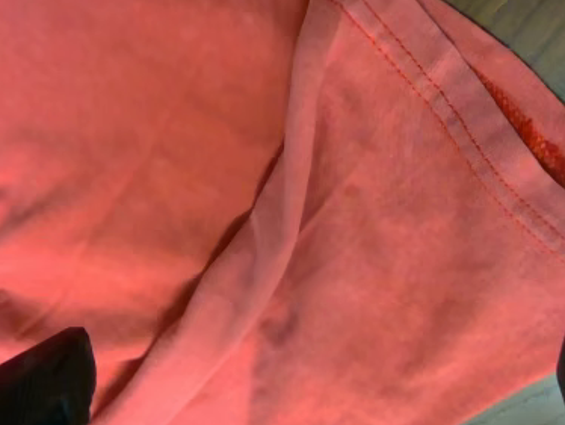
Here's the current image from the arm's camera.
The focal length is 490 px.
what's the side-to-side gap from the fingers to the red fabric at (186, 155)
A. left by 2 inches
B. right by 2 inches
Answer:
A
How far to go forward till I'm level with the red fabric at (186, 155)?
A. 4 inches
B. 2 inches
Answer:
A
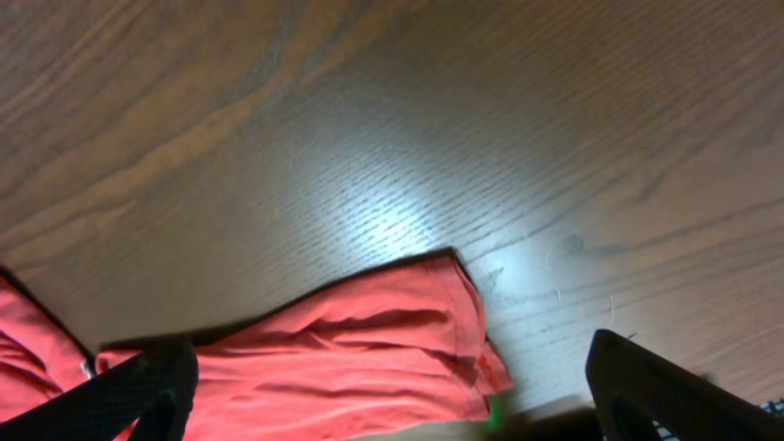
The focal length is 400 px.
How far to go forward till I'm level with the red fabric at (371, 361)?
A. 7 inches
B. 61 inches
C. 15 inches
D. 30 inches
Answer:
A
